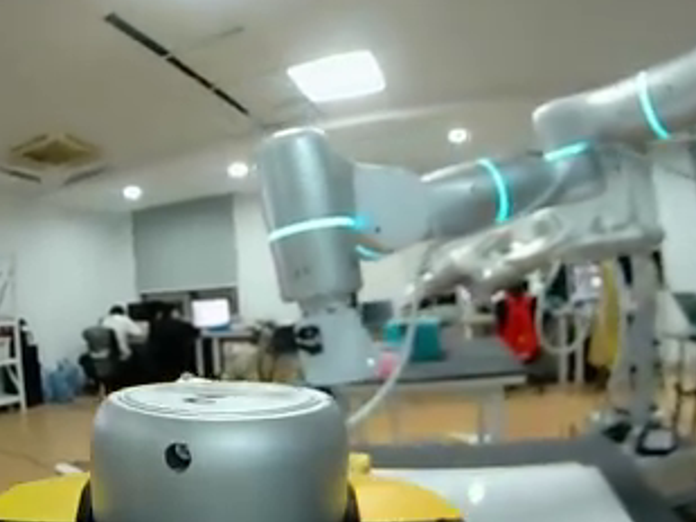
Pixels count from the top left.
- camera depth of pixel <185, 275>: 5.320 m
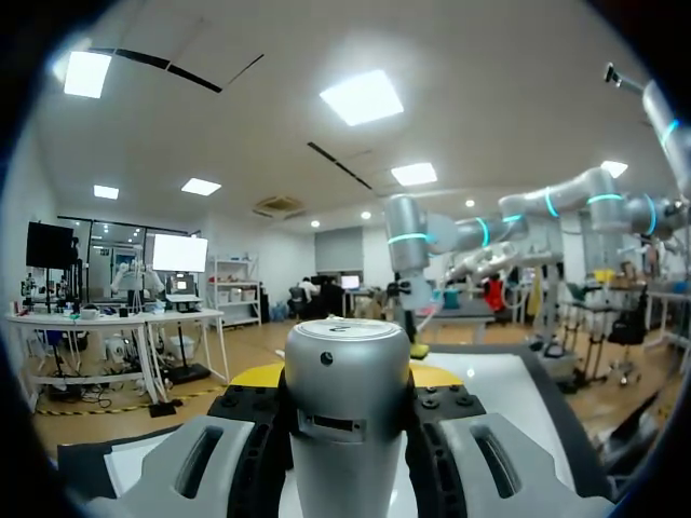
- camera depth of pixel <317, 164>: 2.962 m
